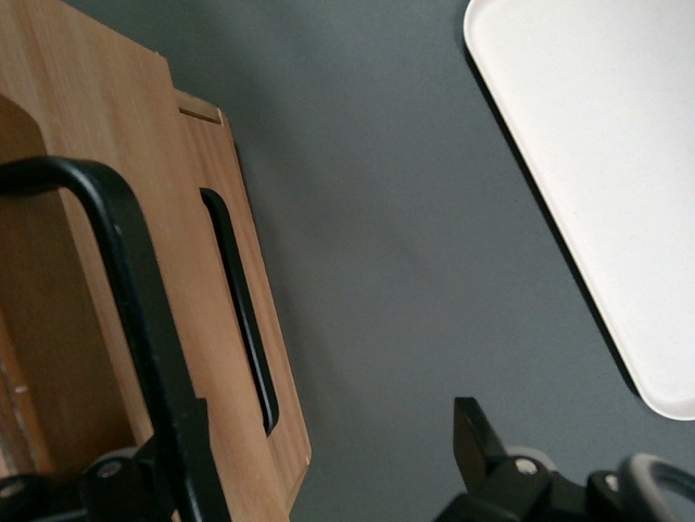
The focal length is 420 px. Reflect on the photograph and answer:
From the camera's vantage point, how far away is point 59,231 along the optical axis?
5.09 inches

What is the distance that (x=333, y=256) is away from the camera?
374 millimetres

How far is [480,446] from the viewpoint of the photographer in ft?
0.350

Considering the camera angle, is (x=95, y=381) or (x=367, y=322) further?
(x=367, y=322)

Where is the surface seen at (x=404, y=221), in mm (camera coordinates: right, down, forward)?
(45, -35, 360)

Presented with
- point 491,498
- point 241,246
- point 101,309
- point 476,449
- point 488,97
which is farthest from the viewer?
point 488,97

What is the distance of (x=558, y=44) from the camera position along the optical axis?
320 millimetres

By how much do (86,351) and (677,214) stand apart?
0.396 meters

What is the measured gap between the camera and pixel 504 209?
1.134 ft

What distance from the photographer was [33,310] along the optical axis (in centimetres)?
13.0

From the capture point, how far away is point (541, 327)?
356 millimetres

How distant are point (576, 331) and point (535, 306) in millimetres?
40

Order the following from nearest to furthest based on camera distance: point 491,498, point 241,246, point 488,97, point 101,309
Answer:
point 491,498, point 101,309, point 241,246, point 488,97

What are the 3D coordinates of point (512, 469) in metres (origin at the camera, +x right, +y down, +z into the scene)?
(0.036, 0.047, 0.095)

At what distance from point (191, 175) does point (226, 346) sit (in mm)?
90

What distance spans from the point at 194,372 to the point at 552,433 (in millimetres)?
329

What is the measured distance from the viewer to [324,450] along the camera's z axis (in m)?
0.408

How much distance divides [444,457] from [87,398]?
1.107ft

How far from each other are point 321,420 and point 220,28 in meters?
0.366

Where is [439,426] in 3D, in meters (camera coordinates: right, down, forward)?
(0.080, 0.152, 0.385)

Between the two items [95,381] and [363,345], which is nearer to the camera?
[95,381]

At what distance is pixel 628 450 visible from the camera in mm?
361

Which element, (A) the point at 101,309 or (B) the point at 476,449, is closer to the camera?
(B) the point at 476,449
